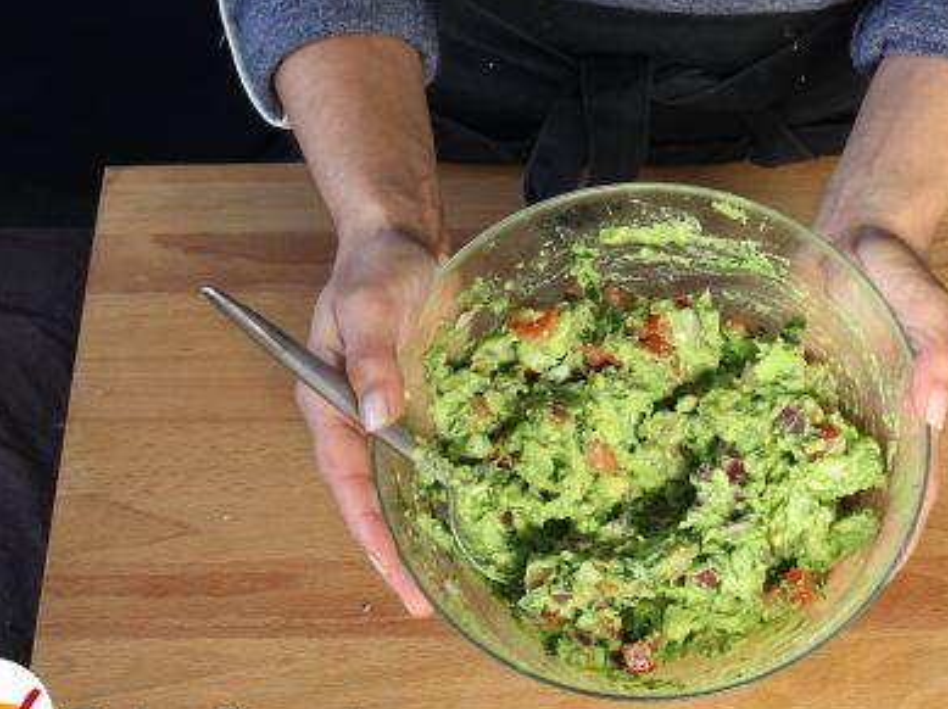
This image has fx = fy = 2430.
From one end to the other, the metal spoon is roughly 18.1 centimetres.
The true width of the glass mixing bowl is 24.1 centimetres.
The 3D distance between the glass mixing bowl at (x=734, y=286) and the metal spoon at (x=339, y=400) comes to 20.0 centimetres.
The camera is separated from the glass mixing bowl by 113.4 centimetres.
